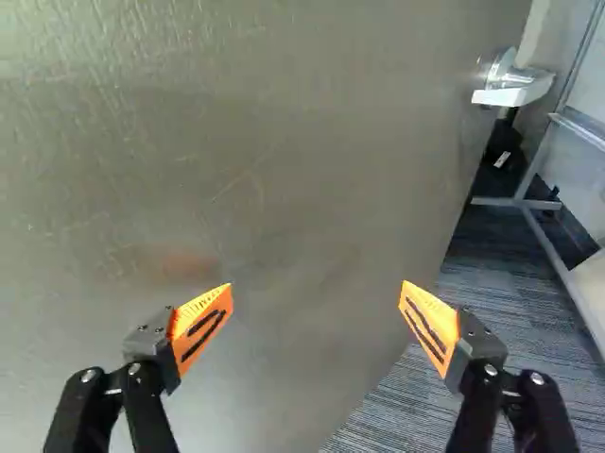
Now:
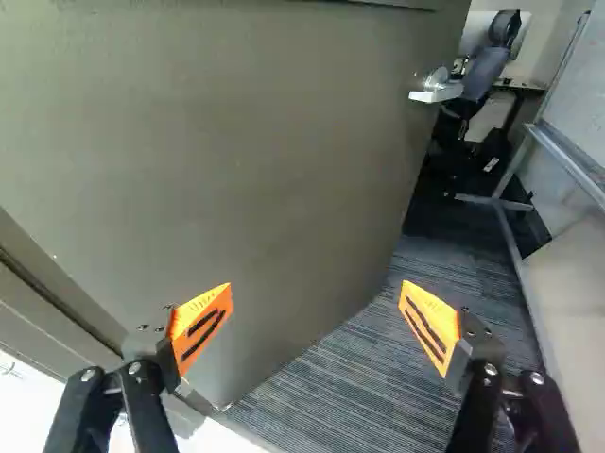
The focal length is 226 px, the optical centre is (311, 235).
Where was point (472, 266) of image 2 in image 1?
[511, 287]
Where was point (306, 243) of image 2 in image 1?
[321, 348]
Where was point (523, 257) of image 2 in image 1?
[569, 268]
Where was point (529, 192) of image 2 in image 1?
[554, 188]
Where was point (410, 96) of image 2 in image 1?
[476, 98]
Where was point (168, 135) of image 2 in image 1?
out of view
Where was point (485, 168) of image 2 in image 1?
[496, 164]
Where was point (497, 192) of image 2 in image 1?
[520, 192]
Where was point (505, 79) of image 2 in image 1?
hidden
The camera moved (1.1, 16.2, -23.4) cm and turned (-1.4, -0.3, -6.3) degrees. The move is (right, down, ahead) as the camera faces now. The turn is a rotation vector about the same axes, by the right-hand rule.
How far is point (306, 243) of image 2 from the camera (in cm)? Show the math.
In image 1: (321, 348)
Lens distortion: small
Corrected for the turn = (321, 348) rotated by (1.4, 0.3, 6.3) degrees = (310, 342)
Parallax in y = 342 - 243 = 99 px
Pixels from centre = 342 - 235 = 107 px
Depth = (focal length · move down - pixels from centre · move ahead) / parallax = (226 · 16.2 - 107 · (-23.4)) / 99 = (3661.2 - (-2503.8)) / 99 = 6165 / 99 = 62.3 cm
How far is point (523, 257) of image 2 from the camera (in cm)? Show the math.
In image 1: (569, 268)
Lens distortion: too large to triangulate
Depth ≈ 141.9 cm
